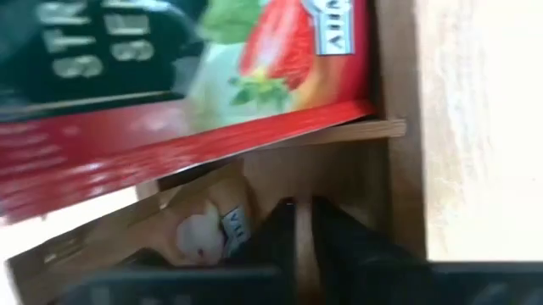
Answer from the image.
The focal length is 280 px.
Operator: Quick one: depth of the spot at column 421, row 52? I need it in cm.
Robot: 8.2 cm
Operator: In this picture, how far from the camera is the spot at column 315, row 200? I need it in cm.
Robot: 10.0 cm
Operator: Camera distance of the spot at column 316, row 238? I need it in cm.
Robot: 9.4 cm
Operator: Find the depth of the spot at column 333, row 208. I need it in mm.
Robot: 90 mm
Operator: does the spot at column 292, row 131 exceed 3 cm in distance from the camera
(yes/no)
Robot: yes
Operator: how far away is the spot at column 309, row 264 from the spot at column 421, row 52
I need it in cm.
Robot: 9.1 cm
